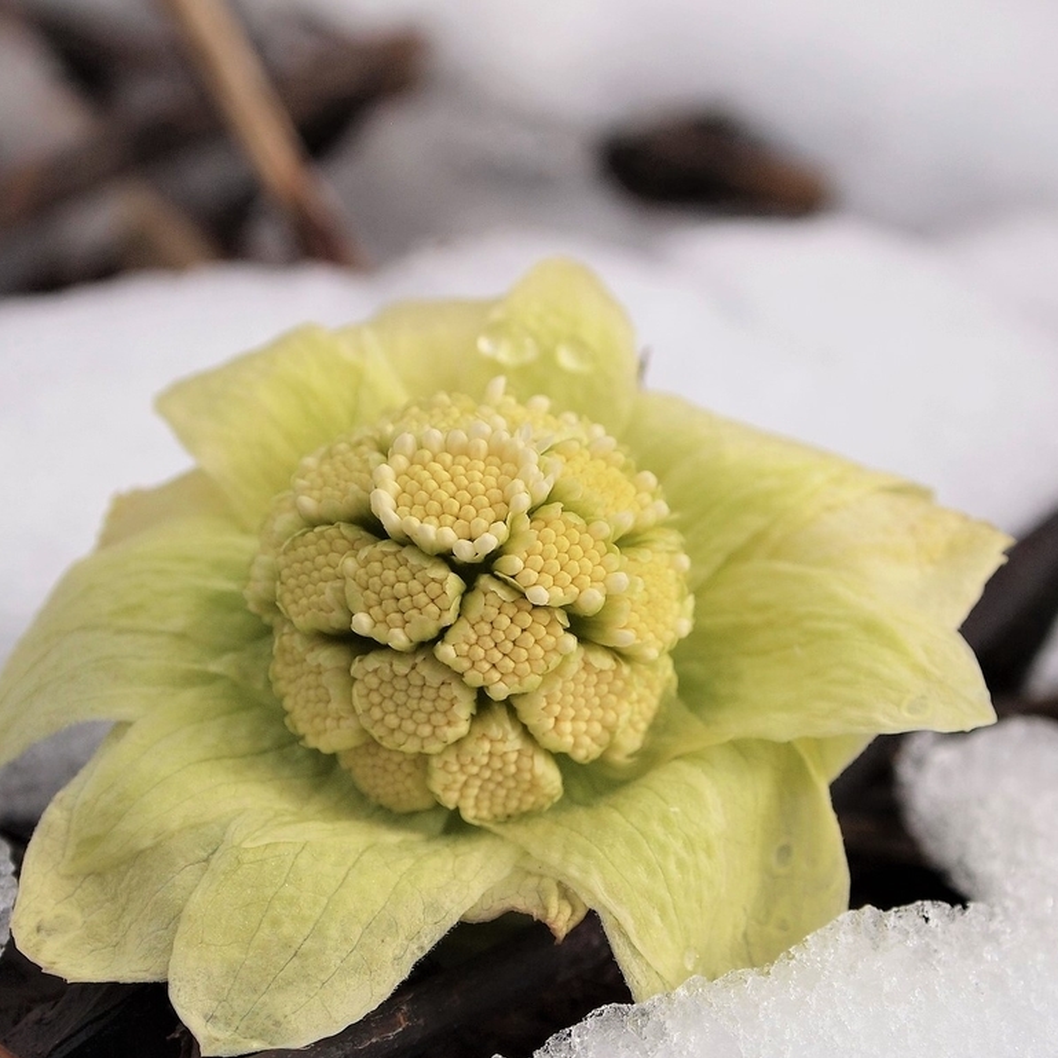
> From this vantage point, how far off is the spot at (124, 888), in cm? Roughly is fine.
14 cm
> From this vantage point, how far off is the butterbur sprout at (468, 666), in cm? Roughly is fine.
14 cm
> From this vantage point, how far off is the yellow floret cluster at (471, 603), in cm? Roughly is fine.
14 cm
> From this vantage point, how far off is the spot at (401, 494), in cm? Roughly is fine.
14 cm
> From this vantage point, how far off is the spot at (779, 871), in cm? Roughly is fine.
15 cm
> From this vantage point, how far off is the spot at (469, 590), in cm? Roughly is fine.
15 cm
